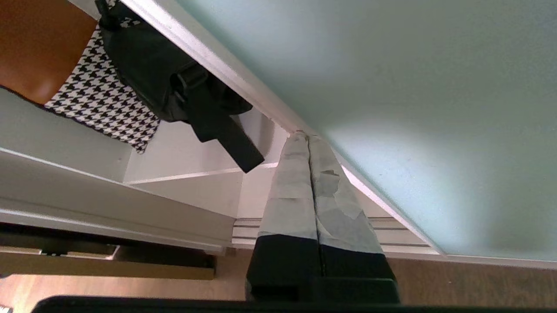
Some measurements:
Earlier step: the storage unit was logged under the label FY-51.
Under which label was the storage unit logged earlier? The label FY-51
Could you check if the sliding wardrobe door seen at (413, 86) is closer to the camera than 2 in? no
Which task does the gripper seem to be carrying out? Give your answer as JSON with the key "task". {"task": "opening or closing a pale panel door on a storage unit"}
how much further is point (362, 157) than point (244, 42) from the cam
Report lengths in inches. ~2.8 in
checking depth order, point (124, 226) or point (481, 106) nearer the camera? point (481, 106)
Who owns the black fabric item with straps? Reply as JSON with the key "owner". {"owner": "cannot tell from the photo"}
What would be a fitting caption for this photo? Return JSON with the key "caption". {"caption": "A gripper with grey-covered fingers reaches the edge of a pale panel beside a white storage space"}
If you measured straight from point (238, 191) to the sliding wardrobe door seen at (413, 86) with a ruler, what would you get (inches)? ~39.1 in
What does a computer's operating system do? It manages the computer's hardware and lets other programs run.
